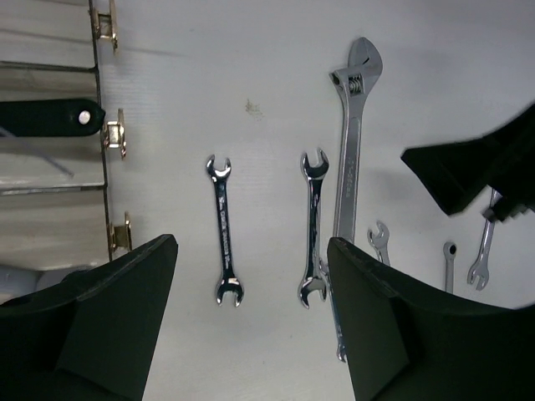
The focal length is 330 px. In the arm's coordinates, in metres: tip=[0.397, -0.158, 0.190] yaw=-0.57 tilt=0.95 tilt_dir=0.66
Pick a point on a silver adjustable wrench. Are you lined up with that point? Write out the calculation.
Silver adjustable wrench: at (354, 81)
Where the gripper would land, going straight down: (181, 221)
Offset right in the image ≈ 0.180 m
Offset up in the image ≈ 0.151 m
Image right, in the arm's axes = (cos(yaw), sin(yaw)) = (cos(-0.57), sin(-0.57)) = (0.842, -0.540)
Image up, in the arm's axes = (-sin(yaw), cos(yaw)) = (0.540, 0.842)
Move = offset right * image right + offset up * image up = 0.180 * (0.842, -0.540) + 0.151 * (0.540, 0.842) = (0.233, 0.030) m
New position = tip + move = (0.397, -0.158) + (0.233, 0.030) = (0.630, -0.128) m
Distance to move = sqrt(0.233^2 + 0.030^2) = 0.235 m
Lined up (within 0.02 m)? 0.235 >= 0.02, so no
